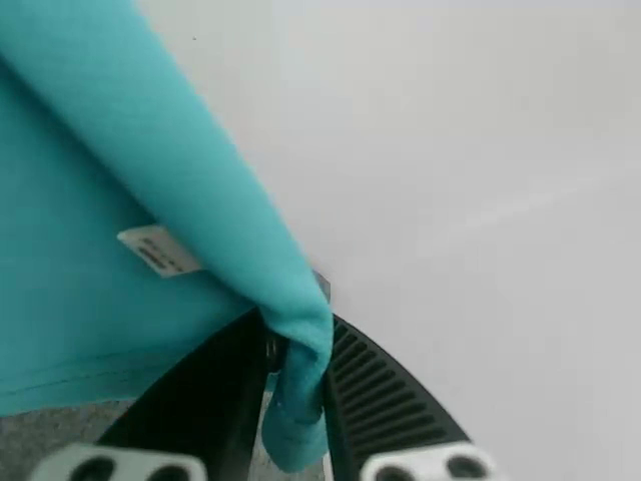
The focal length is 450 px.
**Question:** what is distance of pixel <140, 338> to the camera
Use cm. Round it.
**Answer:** Roughly 14 centimetres from the viewpoint.

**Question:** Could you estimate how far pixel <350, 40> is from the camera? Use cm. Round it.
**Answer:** The camera is 49 centimetres from pixel <350, 40>.

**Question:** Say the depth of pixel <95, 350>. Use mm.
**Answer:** That's 138 millimetres.

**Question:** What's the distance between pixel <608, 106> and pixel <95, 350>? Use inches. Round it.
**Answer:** Roughly 23 inches in a straight line.

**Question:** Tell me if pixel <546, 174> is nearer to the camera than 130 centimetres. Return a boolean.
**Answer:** True

